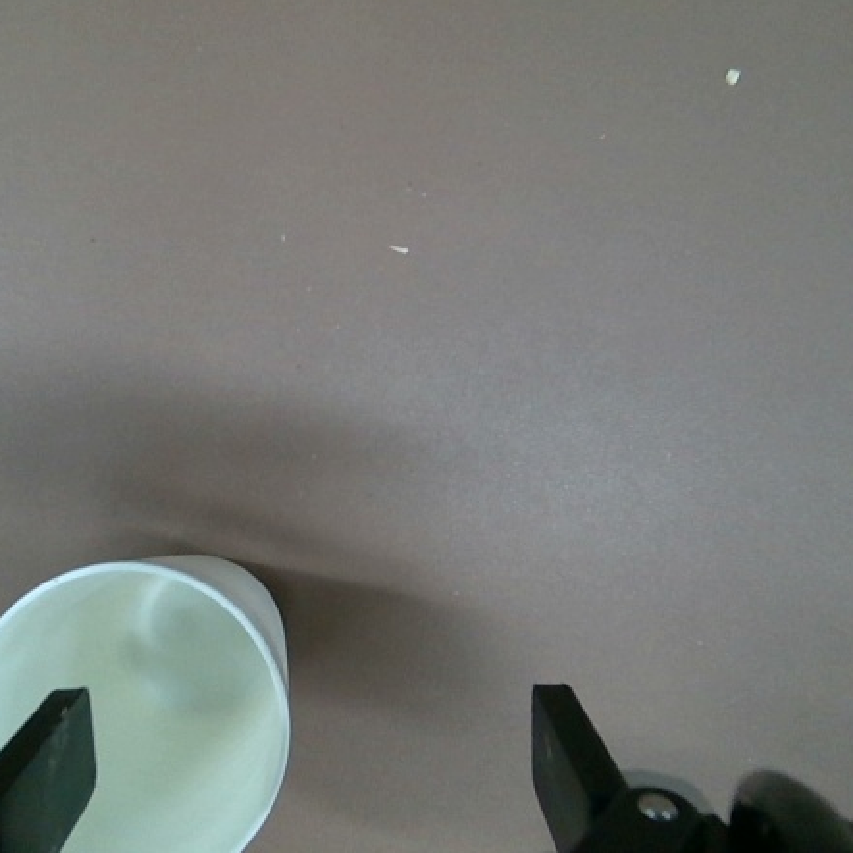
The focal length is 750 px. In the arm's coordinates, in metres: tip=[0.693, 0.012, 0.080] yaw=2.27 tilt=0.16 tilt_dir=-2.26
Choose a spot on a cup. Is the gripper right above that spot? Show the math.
Cup: at (174, 644)
Where the gripper would land: (334, 616)
Gap right in the picture ≈ -0.054 m
Gap up in the picture ≈ -0.008 m
Picture right, in the arm's axes = (cos(yaw), sin(yaw)) = (cos(2.27), sin(2.27)) = (-0.644, 0.765)
Picture up, in the arm's axes = (-sin(yaw), cos(yaw)) = (-0.765, -0.644)
Move = gap right × picture right + gap up × picture up = -0.054 × (-0.644, 0.765) + (-0.008) × (-0.765, -0.644) = (0.041, -0.036) m
Target = tip + move = (0.693, 0.012) + (0.041, -0.036) = (0.734, -0.024) m
Length of the move = √(0.041² + (-0.036)²) = 0.055 m
Lined up (within 0.02 m)? 0.055 ≥ 0.02, so no
